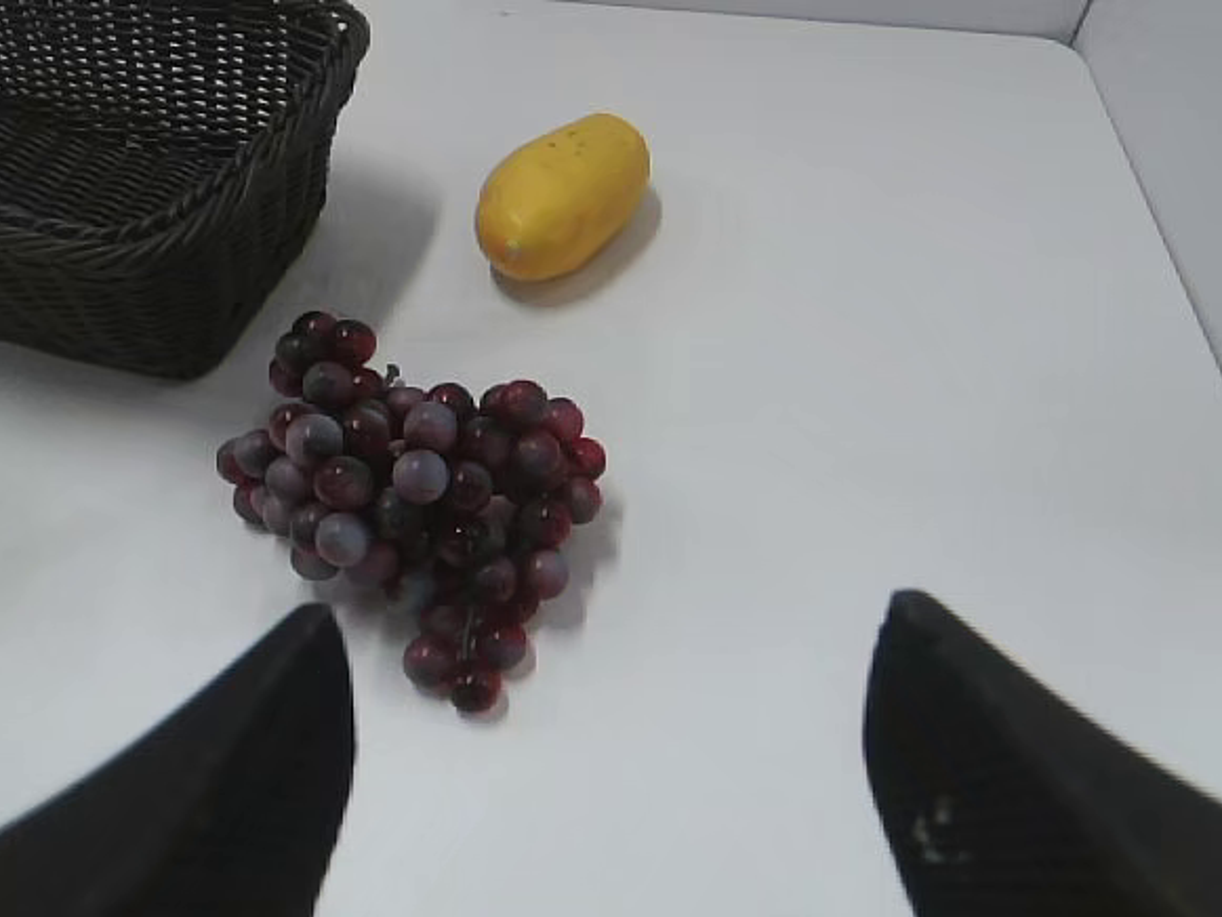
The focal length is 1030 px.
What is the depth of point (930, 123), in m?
0.601
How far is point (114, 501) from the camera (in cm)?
41.7
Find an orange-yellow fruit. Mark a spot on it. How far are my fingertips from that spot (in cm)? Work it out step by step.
Where the fingertips would meet: at (617, 683), depth ≈ 12.1 cm
Orange-yellow fruit: at (560, 196), depth ≈ 47.4 cm
Forward = object depth − fingertip depth = 47.4 − 12.1 = 35.3 cm
Right of the fingertips ≈ -2.9 cm
Down from the fingertips ≈ -14.9 cm
Total distance = √(forward² + right² + down²) = √(35.3² + (-2.9)² + (-14.9)²) = 38.4 cm
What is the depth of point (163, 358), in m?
0.437
